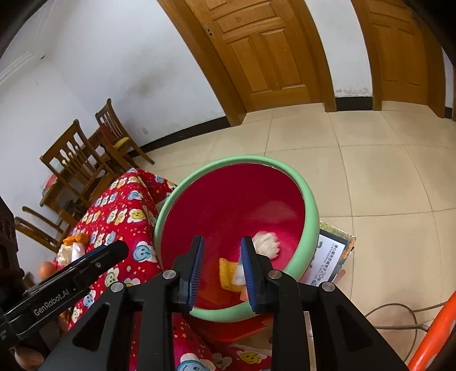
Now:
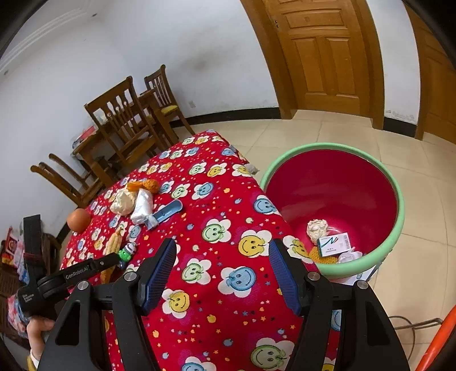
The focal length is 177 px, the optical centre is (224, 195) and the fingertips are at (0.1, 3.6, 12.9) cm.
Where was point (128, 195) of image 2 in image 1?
[67, 249]
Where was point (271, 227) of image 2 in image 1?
[141, 274]
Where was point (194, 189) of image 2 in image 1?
[105, 239]
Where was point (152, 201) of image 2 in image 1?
[83, 252]
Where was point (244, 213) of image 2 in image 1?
[126, 261]
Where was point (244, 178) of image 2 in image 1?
[134, 224]
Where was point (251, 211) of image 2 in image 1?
[131, 259]
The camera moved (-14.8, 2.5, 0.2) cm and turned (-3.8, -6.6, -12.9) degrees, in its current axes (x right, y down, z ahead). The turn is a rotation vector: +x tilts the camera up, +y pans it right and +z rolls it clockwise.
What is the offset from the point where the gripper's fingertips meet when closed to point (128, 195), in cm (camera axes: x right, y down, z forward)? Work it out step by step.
Same point in image 1: (67, 249)
Lens distortion: too large to triangulate
Depth: about 31.2 cm
Right of the camera: about -18.9 cm
Down from the camera: about -0.1 cm
Offset = (right, down, depth) - fingertips = (-18.9, -0.1, 31.2) - (0.1, 3.6, 12.9) = (-19.0, -3.7, 18.3) cm
Would closing now pinch that exact spot? no
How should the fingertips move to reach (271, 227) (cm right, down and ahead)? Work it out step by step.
Same point in image 1: (141, 274)
Lens distortion: too large to triangulate
Depth: about 19.2 cm
Right of the camera: about 5.3 cm
Down from the camera: about 3.6 cm
Offset = (right, down, depth) - fingertips = (5.3, 3.6, 19.2) - (0.1, 3.6, 12.9) = (5.2, 0.0, 6.3) cm
Would closing now pinch that exact spot? no
